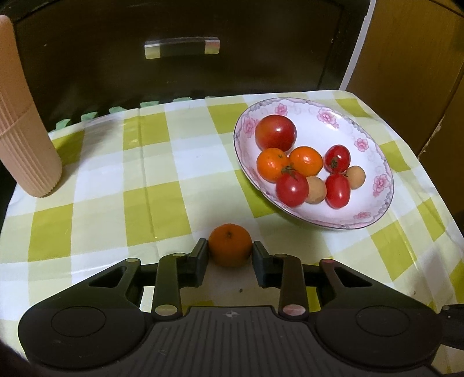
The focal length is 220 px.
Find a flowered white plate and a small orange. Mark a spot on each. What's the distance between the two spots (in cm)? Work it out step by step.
Flowered white plate: at (373, 150), depth ≈ 22.0 cm
Small orange: at (230, 244), depth ≈ 13.5 cm
Gap in the image plane ≈ 19.6 cm
Depth gap = 22.0 - 13.5 = 8.5 cm
Straight-line distance = √(gap in the image plane² + depth gap²) = √(19.6² + 8.5²) = 21.4 cm
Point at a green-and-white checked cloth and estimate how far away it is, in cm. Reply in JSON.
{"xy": [145, 188], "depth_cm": 19.2}
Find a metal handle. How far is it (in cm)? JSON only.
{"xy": [181, 47], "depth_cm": 20.5}
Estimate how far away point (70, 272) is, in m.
0.14
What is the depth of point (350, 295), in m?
0.06
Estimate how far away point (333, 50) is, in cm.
25.5
